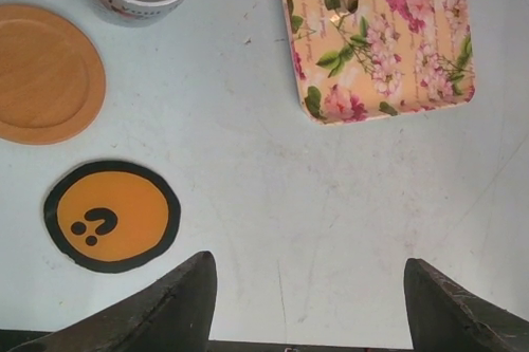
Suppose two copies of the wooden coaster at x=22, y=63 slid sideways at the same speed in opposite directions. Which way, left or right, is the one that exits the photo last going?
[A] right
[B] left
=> A
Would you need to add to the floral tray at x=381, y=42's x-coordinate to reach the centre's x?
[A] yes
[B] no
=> B
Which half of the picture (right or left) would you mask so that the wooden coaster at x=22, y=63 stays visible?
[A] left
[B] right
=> B
